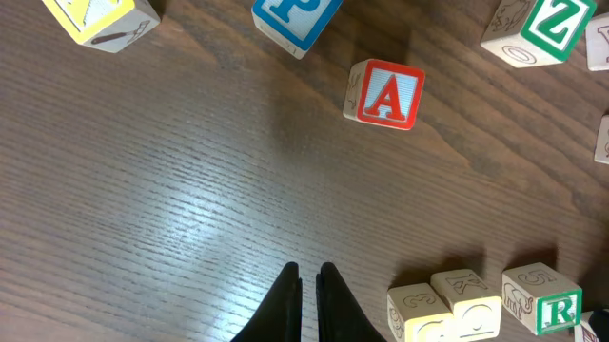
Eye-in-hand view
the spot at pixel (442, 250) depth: 20.4 centimeters.
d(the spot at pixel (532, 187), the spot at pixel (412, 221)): 8.3 centimeters.
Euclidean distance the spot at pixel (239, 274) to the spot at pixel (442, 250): 13.3 centimeters.
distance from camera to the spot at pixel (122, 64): 15.8 centimeters.
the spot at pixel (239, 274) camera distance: 19.3 centimeters.
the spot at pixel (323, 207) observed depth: 18.8 centimeters.
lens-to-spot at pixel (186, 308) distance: 19.5 centimeters.
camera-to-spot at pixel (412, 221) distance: 19.7 centimeters.
